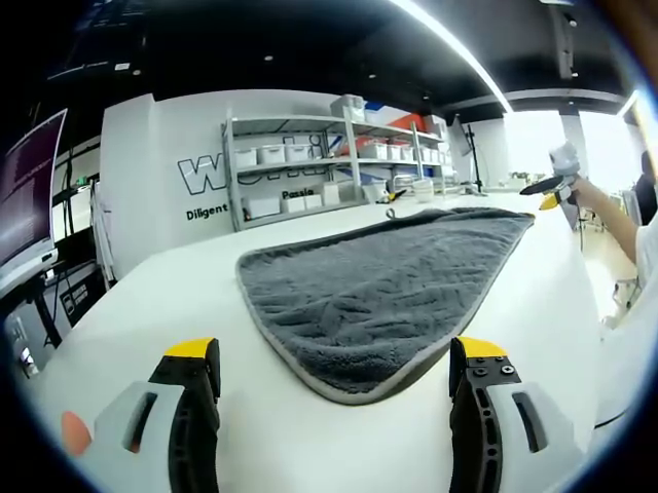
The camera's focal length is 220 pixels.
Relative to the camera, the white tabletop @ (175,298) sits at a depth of 0.27m.
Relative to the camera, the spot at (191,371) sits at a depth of 0.07m.
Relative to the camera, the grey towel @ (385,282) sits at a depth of 0.23m.
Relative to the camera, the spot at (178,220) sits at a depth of 2.10m.
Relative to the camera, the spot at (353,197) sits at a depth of 3.15m.
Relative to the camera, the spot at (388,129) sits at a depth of 3.11m.
